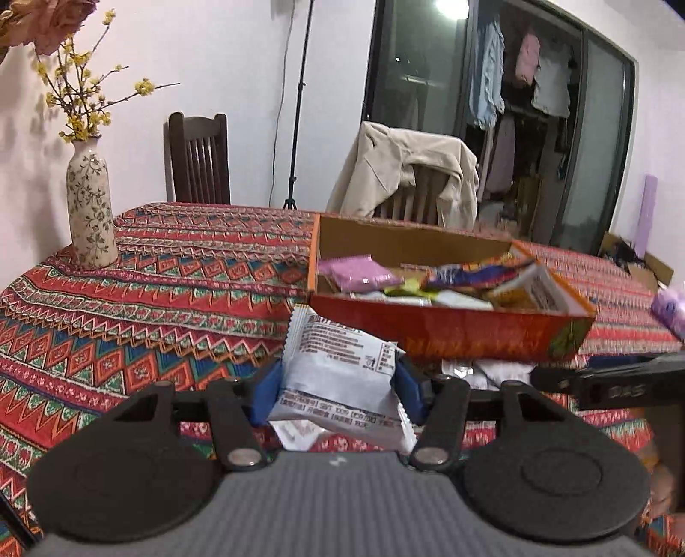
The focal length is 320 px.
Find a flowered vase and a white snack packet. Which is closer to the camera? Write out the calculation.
Flowered vase: pixel (89, 204), depth ≈ 33.4 cm
White snack packet: pixel (338, 370), depth ≈ 13.3 cm
Compare the depths: 13.3 < 33.4
Closer: white snack packet
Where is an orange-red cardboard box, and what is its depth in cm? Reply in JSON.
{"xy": [517, 335], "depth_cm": 28.0}
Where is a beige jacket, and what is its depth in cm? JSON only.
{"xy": [381, 157], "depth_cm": 116.2}
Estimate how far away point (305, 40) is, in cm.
141.3
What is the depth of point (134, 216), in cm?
58.3
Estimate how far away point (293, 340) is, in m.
0.140
